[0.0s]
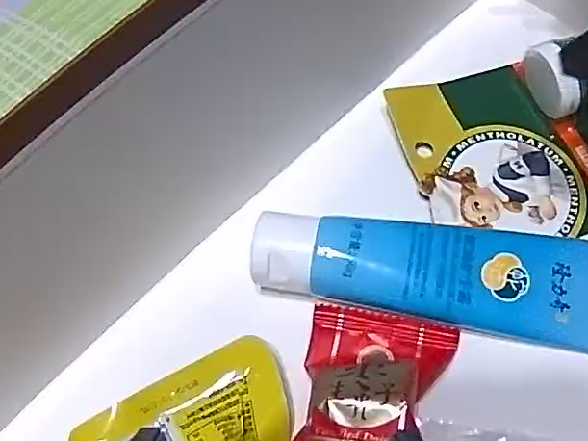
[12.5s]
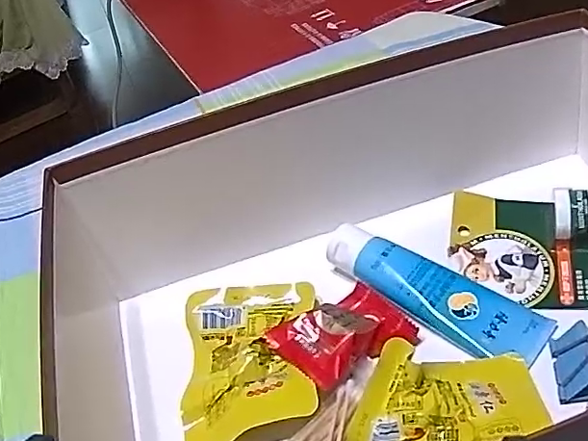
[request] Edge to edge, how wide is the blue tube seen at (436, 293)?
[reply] 37 mm.
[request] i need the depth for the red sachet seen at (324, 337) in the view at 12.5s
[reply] 383 mm.
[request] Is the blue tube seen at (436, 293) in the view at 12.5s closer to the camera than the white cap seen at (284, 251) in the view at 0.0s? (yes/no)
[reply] No.
